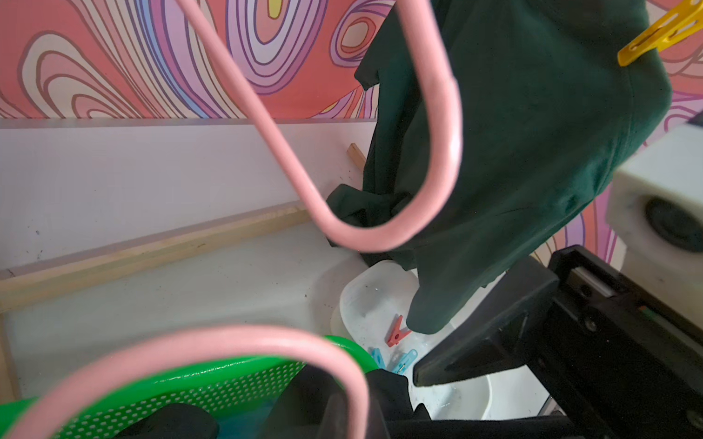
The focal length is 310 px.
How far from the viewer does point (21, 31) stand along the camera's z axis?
0.385m

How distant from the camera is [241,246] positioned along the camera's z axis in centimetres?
46.5

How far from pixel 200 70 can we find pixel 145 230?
28.6cm

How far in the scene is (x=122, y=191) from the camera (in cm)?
43.3

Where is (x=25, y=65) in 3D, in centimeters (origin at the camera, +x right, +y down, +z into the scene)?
(-42.4, -18.6, 40.9)

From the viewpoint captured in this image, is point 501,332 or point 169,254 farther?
point 169,254

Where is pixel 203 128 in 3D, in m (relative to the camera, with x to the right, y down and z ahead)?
(-0.269, -0.154, 0.571)

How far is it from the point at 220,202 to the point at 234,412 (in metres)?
0.297

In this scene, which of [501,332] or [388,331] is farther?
[388,331]

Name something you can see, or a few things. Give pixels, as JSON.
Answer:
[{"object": "pink hanger", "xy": [188, 350]}]

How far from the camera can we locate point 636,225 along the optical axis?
3.85 inches

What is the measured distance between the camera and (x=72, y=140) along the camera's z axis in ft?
1.450

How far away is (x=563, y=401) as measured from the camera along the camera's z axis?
163 mm

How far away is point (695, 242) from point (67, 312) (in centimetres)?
47.2

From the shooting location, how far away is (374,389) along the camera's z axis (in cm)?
30.5

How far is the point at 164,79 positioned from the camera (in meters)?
0.525

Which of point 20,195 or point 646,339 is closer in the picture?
point 646,339
